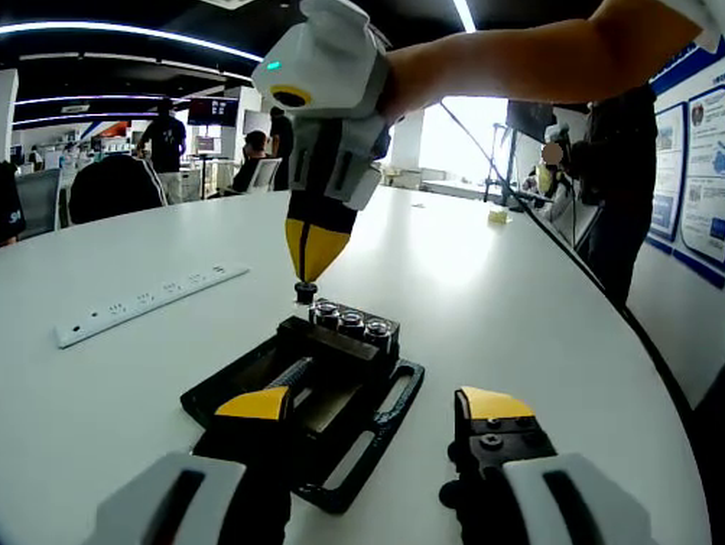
Q: distance between the small dark rubber stopper near x=306, y=289 and the end vial near x=327, y=315?
Answer: 2.6 cm.
Please tell me whether the small dark rubber stopper near x=306, y=289 or point x=338, y=509 is farther from the camera.
Answer: The small dark rubber stopper near x=306, y=289.
dist point x=426, y=431 to point x=402, y=379?
Answer: 5.6 cm.
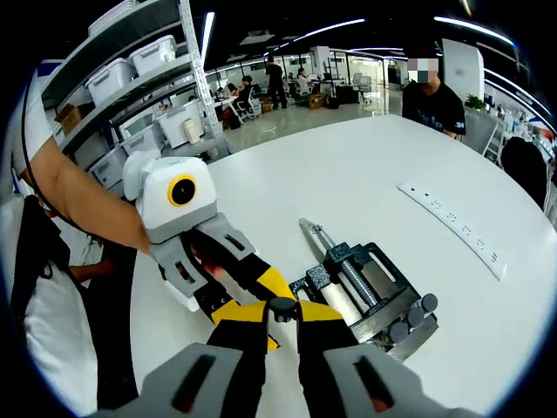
Q: distance between point x=270, y=228 and the rubber stopper near x=282, y=305?
Answer: 20.0 cm.
Please tell me whether point x=410, y=330 or point x=315, y=89 is farther from the camera.
Answer: Point x=315, y=89.
dist point x=315, y=89 to point x=410, y=330?
Answer: 500.4 cm.
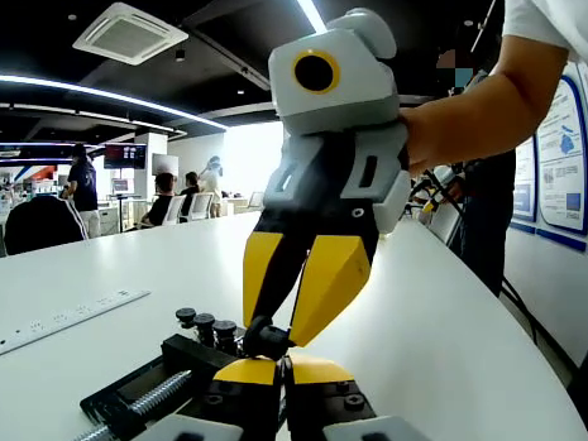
Q: distance between point x=409, y=19 and point x=178, y=225?
Answer: 306.8 cm.
Please tell me whether point x=474, y=306 or point x=386, y=216 is farther from the camera.
Answer: Point x=474, y=306.
dist point x=386, y=216 to point x=206, y=259?
Answer: 56.0 cm.
